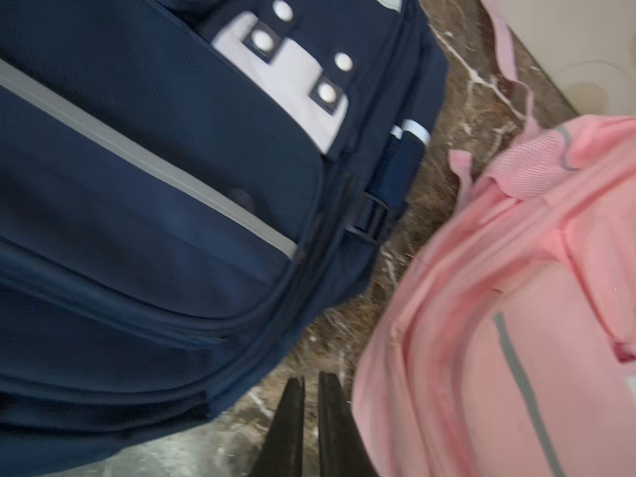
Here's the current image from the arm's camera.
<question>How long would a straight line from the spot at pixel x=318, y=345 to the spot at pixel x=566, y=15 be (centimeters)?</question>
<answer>Going straight from the spot at pixel x=318, y=345 to the spot at pixel x=566, y=15 covers 44.2 cm.</answer>
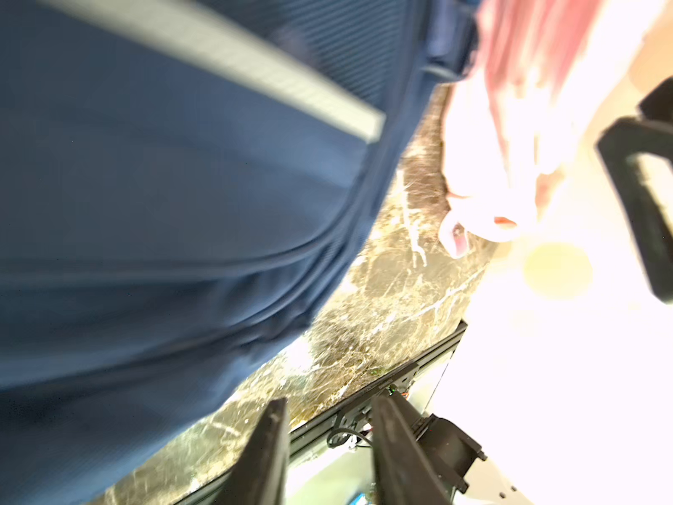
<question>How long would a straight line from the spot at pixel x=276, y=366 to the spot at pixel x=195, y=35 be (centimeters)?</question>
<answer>Going straight from the spot at pixel x=276, y=366 to the spot at pixel x=195, y=35 covers 23.1 cm.</answer>
